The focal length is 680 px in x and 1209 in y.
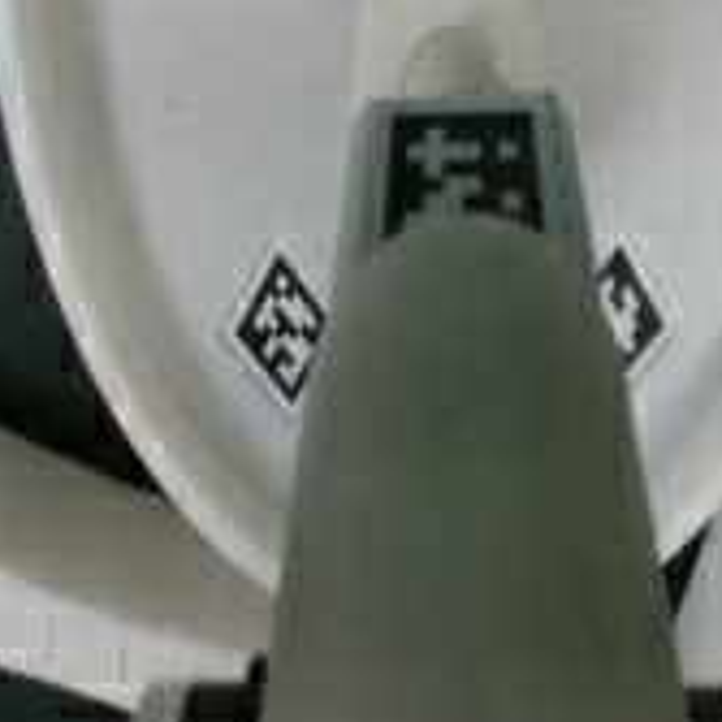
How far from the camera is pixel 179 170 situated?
176mm

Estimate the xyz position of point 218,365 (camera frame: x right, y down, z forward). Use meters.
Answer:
(-0.040, 0.001, 0.194)

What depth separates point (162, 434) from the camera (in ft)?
0.62

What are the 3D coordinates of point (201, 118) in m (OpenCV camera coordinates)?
(-0.039, -0.033, 0.171)

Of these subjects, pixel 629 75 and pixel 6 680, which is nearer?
pixel 629 75

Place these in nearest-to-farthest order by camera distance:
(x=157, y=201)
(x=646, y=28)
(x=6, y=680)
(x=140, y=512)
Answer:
(x=646, y=28), (x=157, y=201), (x=140, y=512), (x=6, y=680)

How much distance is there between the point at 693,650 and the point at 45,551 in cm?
18.9

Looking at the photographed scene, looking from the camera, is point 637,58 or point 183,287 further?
point 183,287

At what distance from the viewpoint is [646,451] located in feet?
0.63

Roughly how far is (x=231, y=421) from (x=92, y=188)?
50mm

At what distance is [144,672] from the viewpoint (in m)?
0.20

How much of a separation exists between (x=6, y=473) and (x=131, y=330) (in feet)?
0.17

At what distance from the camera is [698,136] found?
0.16 m

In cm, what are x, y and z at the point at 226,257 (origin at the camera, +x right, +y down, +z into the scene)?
(-3.5, -1.5, 18.3)

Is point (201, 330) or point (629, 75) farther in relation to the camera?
point (201, 330)

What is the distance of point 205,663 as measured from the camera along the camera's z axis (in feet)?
0.64

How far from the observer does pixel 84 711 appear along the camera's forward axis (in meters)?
0.25

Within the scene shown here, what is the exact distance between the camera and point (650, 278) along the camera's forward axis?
0.17 m

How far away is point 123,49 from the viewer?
0.17 meters

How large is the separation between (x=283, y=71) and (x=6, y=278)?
87 millimetres

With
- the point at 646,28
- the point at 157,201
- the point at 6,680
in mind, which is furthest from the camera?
the point at 6,680

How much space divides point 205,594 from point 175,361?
0.130ft

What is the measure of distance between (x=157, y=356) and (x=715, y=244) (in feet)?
0.49
